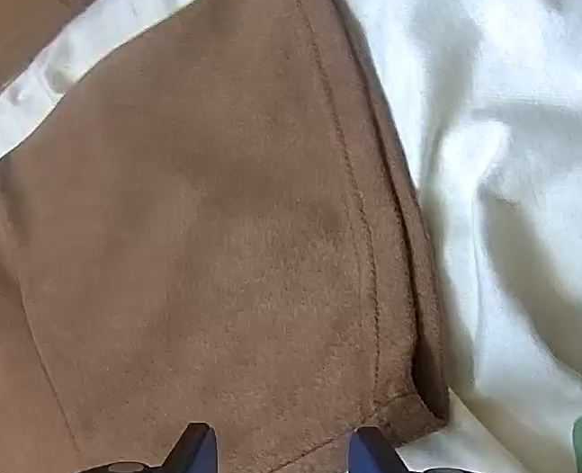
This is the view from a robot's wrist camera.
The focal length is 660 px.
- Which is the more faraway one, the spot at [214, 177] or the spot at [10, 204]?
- the spot at [10, 204]
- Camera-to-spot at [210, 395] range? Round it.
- about 20 centimetres
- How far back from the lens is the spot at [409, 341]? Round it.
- about 17 centimetres
